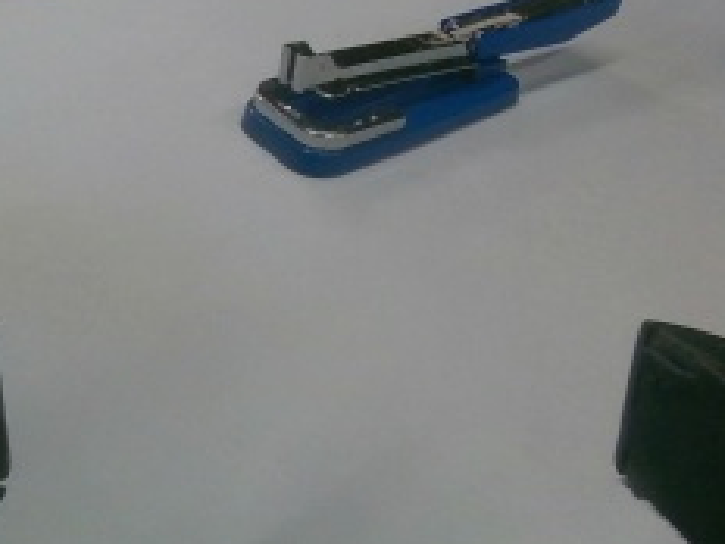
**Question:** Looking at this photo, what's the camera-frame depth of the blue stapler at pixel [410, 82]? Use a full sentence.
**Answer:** The blue stapler at pixel [410, 82] lies at roughly 31.0 centimetres from the camera.

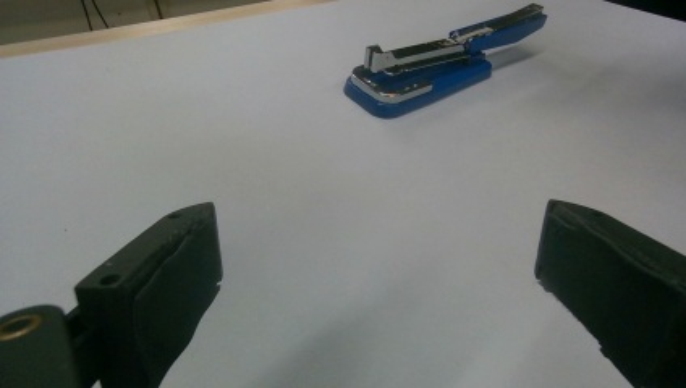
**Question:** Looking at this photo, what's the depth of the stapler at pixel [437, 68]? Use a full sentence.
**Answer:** The stapler at pixel [437, 68] lies at roughly 28.5 centimetres from the camera.

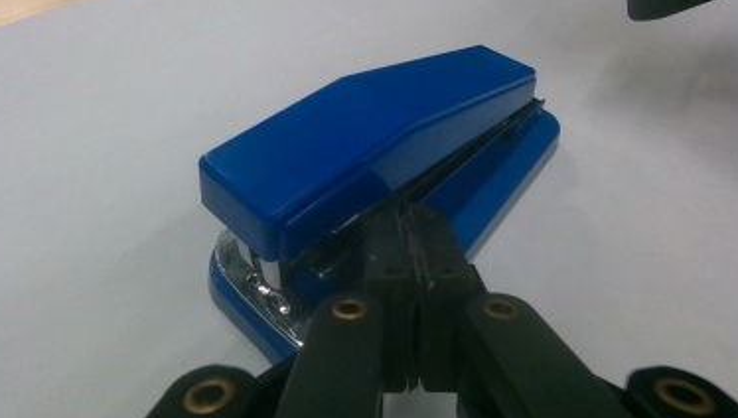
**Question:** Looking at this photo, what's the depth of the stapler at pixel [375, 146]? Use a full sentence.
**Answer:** The stapler at pixel [375, 146] lies at roughly 8.8 centimetres from the camera.

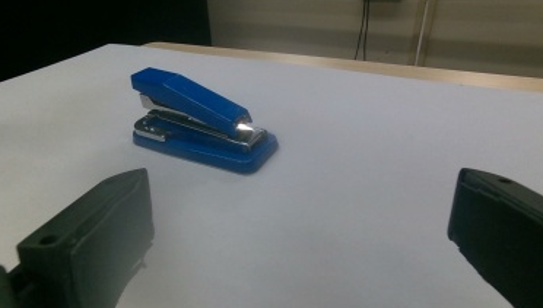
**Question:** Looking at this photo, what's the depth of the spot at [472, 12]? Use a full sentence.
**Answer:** The spot at [472, 12] lies at roughly 119.8 centimetres from the camera.

